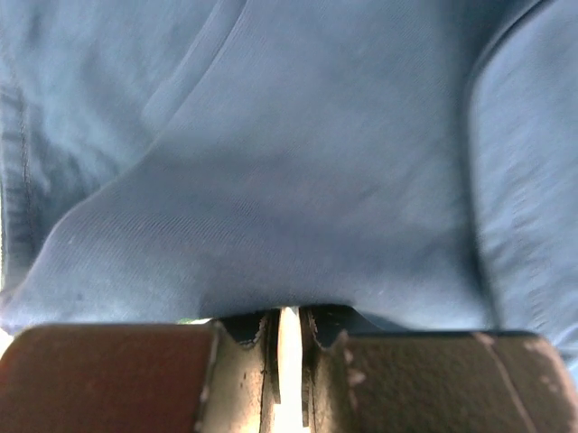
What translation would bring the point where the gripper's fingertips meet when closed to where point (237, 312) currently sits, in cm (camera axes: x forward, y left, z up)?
(-6.2, 1.2, -0.5)

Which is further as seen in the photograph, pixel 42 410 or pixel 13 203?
pixel 13 203

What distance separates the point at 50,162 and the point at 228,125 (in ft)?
0.256

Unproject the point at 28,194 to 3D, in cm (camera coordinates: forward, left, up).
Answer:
(14.5, 11.0, 1.0)

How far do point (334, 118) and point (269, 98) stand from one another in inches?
0.95

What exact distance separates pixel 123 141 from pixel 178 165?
2.7 cm

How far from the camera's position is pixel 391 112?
128 mm

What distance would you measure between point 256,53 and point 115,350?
4.47 inches

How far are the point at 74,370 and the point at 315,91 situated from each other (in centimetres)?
11.4

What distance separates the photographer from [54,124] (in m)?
0.138

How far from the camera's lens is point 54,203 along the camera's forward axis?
0.480 ft

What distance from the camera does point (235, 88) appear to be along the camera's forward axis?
0.126 m

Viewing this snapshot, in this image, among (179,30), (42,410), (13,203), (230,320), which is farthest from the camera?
(13,203)

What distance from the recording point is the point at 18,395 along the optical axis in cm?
3.0

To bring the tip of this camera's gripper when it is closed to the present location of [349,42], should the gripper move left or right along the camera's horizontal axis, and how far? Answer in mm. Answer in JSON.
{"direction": "right", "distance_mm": 20}

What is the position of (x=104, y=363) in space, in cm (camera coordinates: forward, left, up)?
(3.2, 1.7, -1.3)

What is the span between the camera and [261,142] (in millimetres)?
128

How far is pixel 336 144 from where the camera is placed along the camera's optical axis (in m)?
0.127

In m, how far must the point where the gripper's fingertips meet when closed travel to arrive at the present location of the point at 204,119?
0.066

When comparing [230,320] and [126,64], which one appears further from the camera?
[126,64]

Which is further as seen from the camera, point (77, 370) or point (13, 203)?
point (13, 203)

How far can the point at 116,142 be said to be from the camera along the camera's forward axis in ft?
0.454

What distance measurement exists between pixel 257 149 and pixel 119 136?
5.7 cm

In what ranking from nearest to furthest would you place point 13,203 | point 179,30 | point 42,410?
1. point 42,410
2. point 179,30
3. point 13,203

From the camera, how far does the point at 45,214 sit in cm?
14.7

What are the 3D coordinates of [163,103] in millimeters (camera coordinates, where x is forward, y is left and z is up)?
(132, 49, 43)
